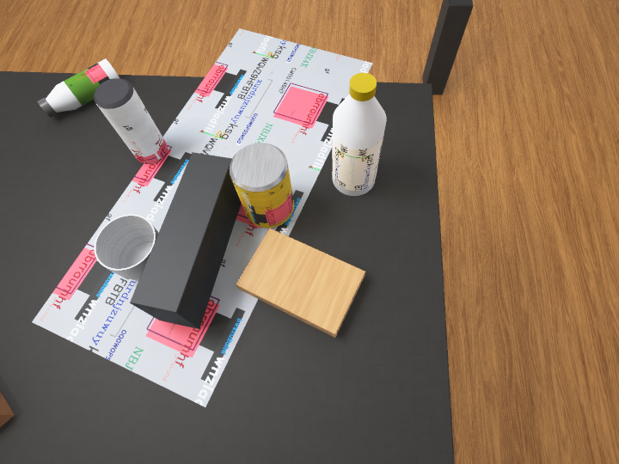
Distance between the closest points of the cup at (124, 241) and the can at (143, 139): 13.1 centimetres
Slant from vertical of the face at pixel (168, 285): 90 degrees
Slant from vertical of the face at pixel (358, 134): 28 degrees
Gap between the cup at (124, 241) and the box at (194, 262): 0.7 centimetres
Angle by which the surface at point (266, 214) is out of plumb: 0 degrees
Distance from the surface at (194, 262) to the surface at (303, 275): 14.1 centimetres
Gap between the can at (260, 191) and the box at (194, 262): 0.7 centimetres
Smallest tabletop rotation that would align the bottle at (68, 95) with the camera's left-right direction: 39 degrees
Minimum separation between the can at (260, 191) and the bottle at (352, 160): 6.7 centimetres
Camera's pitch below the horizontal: 65 degrees
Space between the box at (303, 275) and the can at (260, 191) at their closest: 0.8 centimetres
